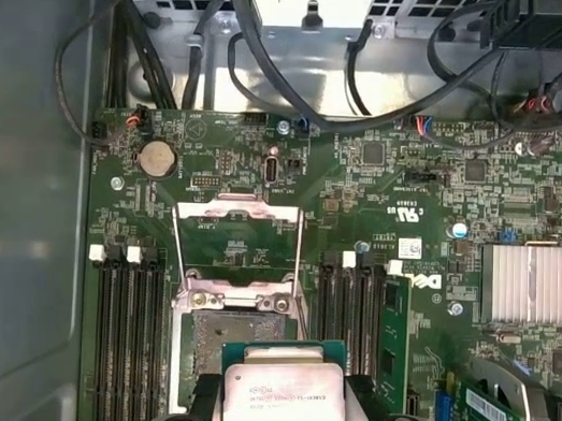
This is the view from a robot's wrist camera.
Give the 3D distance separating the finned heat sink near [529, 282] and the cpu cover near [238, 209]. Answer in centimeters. roughly 16.3 cm
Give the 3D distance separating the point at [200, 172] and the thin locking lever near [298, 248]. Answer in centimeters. roughly 7.1 cm
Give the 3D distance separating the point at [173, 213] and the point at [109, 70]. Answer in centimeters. roughly 10.1 cm
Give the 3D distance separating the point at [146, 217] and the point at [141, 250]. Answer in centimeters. roughly 2.3 cm
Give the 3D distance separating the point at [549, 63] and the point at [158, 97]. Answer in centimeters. roughly 22.3 cm
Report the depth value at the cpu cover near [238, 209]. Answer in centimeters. roughly 24.2 cm
